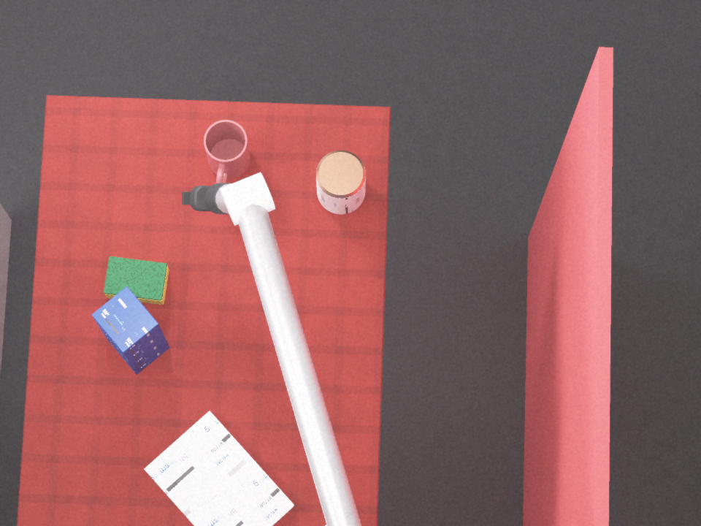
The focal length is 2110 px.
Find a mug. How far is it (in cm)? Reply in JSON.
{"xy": [226, 150], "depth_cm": 324.2}
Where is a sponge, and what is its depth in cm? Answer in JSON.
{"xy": [137, 279], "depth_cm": 316.4}
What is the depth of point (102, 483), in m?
3.137
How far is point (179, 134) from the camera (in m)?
3.252
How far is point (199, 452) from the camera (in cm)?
313.0
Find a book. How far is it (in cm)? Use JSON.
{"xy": [217, 479], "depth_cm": 312.2}
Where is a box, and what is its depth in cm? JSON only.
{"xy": [131, 330], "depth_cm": 298.6}
